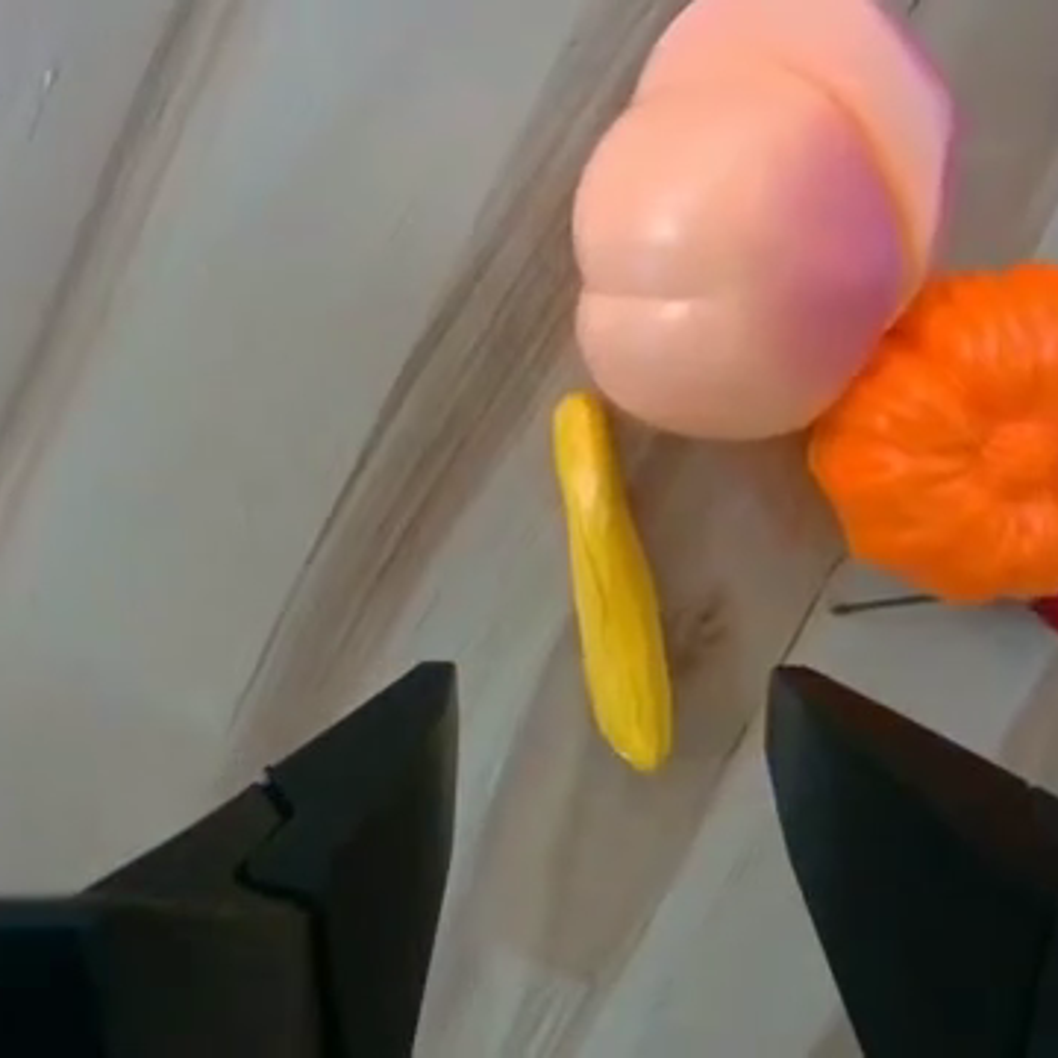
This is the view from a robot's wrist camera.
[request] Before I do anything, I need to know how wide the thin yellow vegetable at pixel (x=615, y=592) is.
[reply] 13 mm
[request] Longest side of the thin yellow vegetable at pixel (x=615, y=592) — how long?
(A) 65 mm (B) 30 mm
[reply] A
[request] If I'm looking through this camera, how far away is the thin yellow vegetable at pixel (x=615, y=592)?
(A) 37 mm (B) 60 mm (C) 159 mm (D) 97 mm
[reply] C
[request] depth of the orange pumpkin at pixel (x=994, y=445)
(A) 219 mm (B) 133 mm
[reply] B
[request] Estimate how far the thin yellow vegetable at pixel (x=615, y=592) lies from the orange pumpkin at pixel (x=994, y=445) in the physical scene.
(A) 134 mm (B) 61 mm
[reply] B
